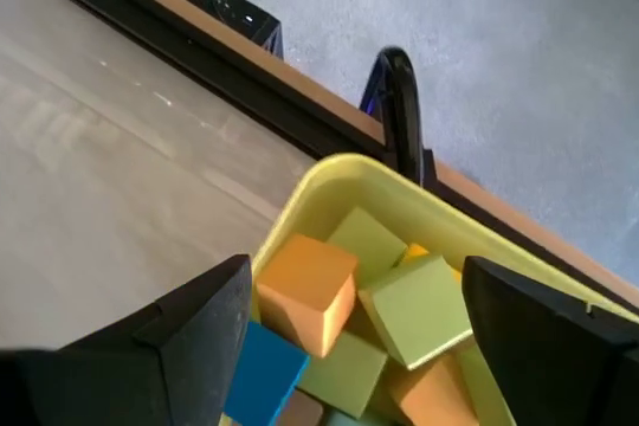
Q: Determine the lateral and vertical displacement of the end effector required to align it with the orange block at pixel 307,282 in the gripper's frame.
A: 14 mm to the left, then 15 mm down
Q: Which side of the fingers is the green block at pixel 411,301 on, and how far over?
[A] 22 mm to the left
[B] 22 mm to the right
A: [B] 22 mm to the right
Q: How far off is the yellow plastic tray at pixel 348,182 from whoever took this picture?
[A] 153 mm
[B] 219 mm
A: [A] 153 mm
Q: how far ahead of the gripper tips is the orange block at pixel 307,282 along its axis
[A] 53 mm
[B] 12 mm
[C] 25 mm
A: [C] 25 mm
Q: Along the approach axis, how far is the green block at pixel 411,301 ahead of the jaws?
A: 18 mm
